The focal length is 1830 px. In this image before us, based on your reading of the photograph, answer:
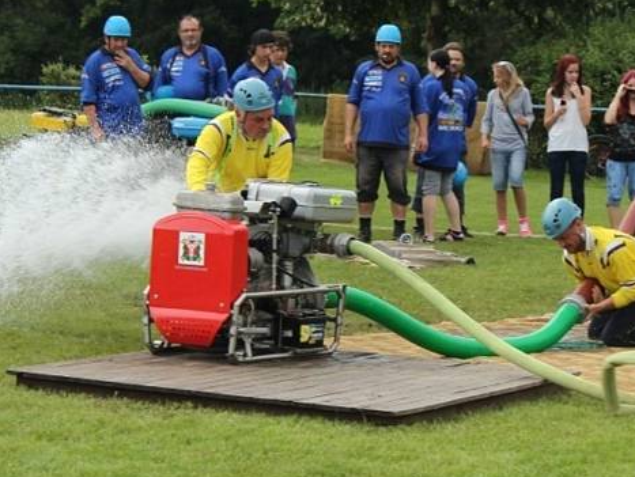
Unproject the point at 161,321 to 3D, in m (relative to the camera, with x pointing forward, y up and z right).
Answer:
(9.53, -0.43, -0.81)

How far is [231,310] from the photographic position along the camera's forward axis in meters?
9.35

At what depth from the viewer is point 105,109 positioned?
14975 mm

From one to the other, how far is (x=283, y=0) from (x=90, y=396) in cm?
3481

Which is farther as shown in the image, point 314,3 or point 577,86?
point 314,3

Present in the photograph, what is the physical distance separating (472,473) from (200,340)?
271 centimetres

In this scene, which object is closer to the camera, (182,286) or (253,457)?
(253,457)

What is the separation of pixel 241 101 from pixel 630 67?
26306mm

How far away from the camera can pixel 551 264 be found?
53.0 feet

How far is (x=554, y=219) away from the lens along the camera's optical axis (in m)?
10.6

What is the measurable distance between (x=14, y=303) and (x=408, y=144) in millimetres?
5415

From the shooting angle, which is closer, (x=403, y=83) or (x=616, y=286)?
(x=616, y=286)

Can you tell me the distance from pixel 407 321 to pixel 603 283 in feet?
5.46

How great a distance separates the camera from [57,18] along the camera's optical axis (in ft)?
231

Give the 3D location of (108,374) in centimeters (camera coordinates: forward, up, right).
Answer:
(889, -66, -102)

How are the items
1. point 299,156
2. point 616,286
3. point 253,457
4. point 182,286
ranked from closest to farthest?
point 253,457 → point 182,286 → point 616,286 → point 299,156

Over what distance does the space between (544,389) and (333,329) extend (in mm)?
2001

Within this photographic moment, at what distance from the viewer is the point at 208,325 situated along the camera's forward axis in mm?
9422

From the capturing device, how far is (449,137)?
17437 millimetres

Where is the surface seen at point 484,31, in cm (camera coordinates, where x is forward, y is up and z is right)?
(5648, 637, 516)

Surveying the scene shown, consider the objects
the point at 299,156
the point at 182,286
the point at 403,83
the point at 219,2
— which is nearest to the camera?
the point at 182,286

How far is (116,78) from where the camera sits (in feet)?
49.0

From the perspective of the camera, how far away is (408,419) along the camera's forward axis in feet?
26.6
